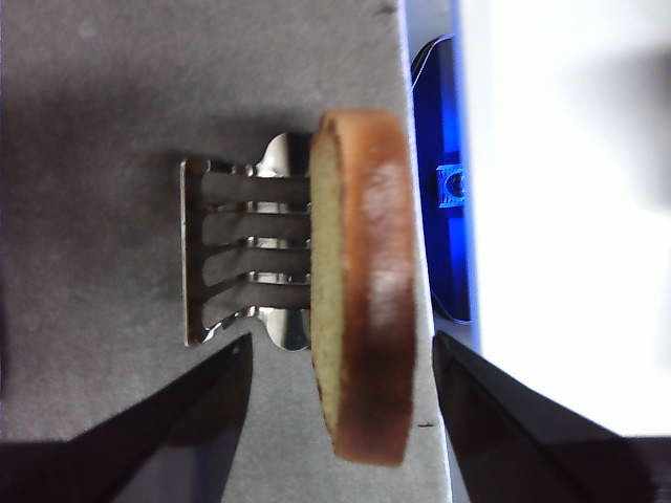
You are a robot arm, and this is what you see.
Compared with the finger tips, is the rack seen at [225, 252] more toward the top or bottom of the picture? top
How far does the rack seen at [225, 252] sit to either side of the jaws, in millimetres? 57mm left
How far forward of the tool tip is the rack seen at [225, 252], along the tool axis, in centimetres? 10.7cm
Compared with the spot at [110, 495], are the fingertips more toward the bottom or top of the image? top
